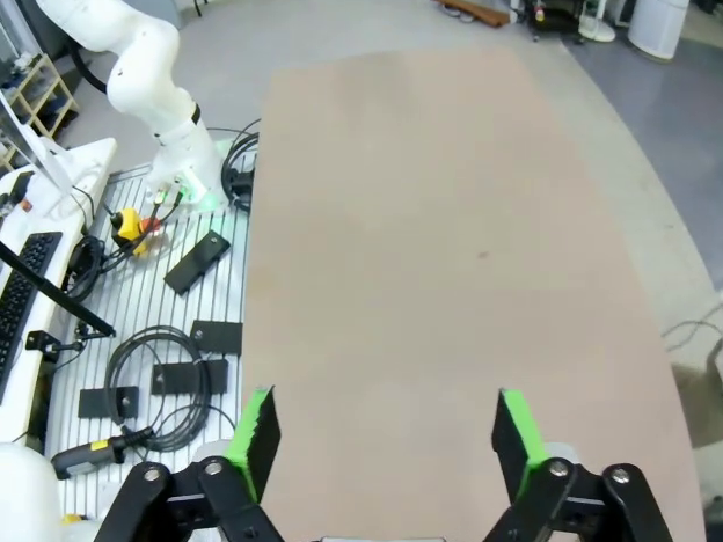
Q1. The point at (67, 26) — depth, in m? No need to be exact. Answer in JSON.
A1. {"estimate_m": 0.48}

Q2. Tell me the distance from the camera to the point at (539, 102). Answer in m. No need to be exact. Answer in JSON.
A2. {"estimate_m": 0.77}

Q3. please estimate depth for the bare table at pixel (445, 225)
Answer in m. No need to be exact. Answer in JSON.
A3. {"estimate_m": 0.63}

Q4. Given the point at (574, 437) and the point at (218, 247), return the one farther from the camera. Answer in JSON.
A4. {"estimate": "point at (218, 247)"}

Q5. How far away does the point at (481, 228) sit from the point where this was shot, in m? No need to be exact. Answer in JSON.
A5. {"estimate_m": 0.62}

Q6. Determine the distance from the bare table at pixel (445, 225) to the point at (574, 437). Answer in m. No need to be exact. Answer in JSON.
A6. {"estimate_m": 0.36}

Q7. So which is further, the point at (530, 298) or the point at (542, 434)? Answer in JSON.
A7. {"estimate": "point at (530, 298)"}

